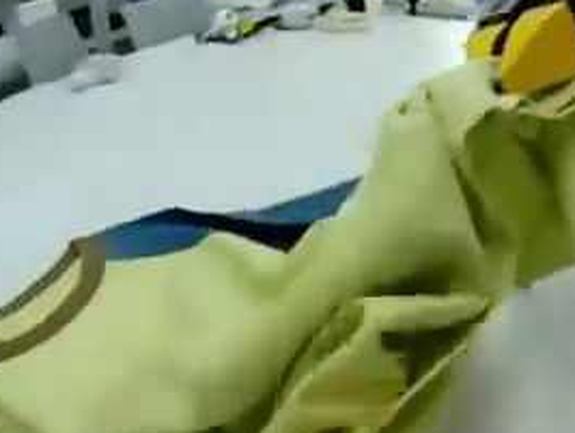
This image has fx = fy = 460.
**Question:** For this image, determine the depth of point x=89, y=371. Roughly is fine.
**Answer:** 210 mm.

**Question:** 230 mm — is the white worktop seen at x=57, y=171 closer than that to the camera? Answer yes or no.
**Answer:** No.

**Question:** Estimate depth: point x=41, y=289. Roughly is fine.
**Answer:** 286 mm.

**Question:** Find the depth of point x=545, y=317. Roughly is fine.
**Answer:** 243 mm.

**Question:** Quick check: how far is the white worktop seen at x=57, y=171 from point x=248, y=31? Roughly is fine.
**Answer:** 846 mm.

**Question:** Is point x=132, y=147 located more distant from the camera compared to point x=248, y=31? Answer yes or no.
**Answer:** No.

